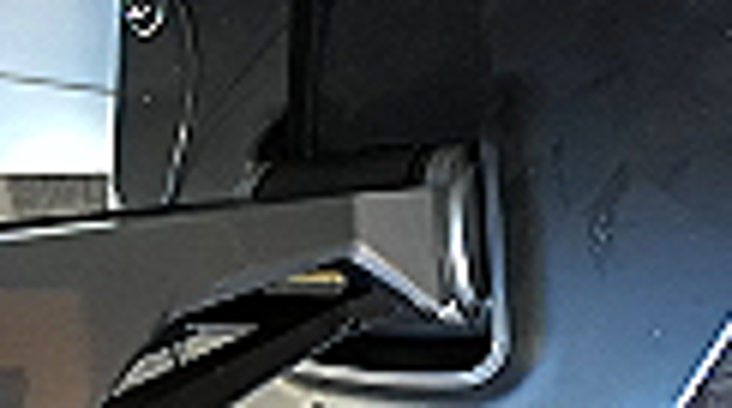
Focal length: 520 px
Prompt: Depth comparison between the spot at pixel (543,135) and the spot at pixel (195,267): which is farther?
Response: The spot at pixel (543,135).

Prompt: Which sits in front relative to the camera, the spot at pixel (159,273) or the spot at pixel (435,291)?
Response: The spot at pixel (159,273).

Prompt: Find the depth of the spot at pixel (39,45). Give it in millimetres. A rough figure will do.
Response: 621 mm.

